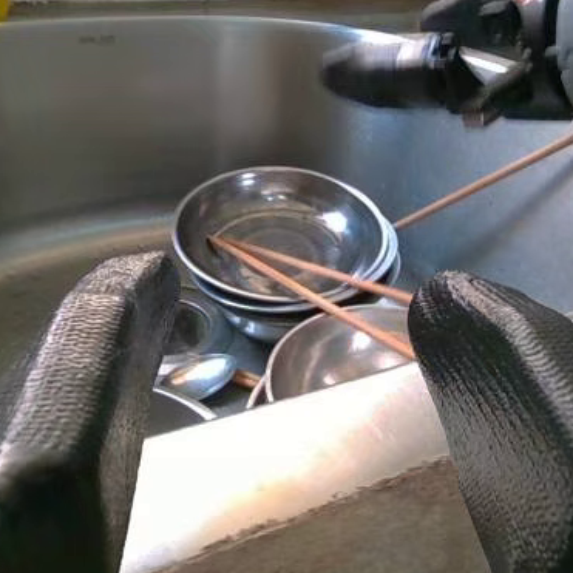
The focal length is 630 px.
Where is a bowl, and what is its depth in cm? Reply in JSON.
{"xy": [298, 212], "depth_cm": 53.7}
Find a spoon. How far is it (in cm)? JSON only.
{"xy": [198, 377], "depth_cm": 43.4}
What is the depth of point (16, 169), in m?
0.527
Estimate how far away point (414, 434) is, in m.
0.121
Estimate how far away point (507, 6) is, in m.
0.224
